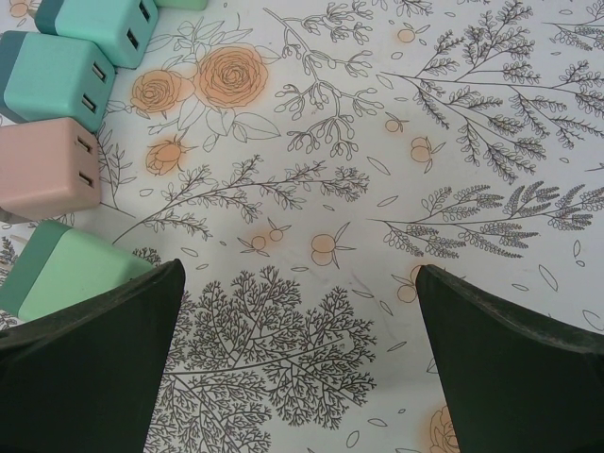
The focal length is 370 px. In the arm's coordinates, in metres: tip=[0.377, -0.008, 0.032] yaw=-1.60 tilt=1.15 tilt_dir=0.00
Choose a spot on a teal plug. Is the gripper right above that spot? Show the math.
Teal plug: at (53, 75)
Where the gripper would land: (303, 280)
Offset right in the image ~ -0.116 m
Offset up in the image ~ 0.092 m
Image right, in the arm's axes = (cos(yaw), sin(yaw)) = (cos(-1.60), sin(-1.60)) = (-0.029, -1.000)
Image up, in the arm's axes = (-sin(yaw), cos(yaw)) = (1.000, -0.029)
Move = offset right * image right + offset up * image up = -0.116 * (-0.029, -1.000) + 0.092 * (1.000, -0.029) = (0.095, 0.113) m
New position = tip + move = (0.377, -0.008) + (0.095, 0.113) = (0.472, 0.105) m
Length of the move = sqrt(0.095**2 + 0.113**2) = 0.148 m
Lined up (within 0.02 m)? 0.148 >= 0.02, so no
